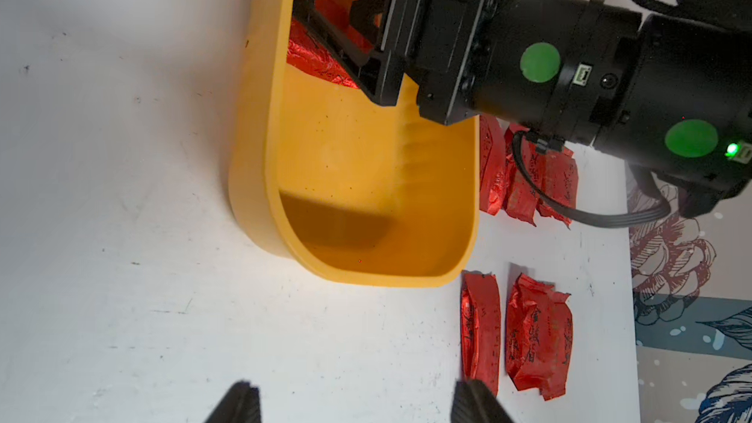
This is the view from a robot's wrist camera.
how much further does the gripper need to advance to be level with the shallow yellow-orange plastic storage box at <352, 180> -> 181 millimeters.
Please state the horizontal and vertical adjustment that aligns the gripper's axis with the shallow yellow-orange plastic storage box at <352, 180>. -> 5 millimeters left; 45 millimeters down.
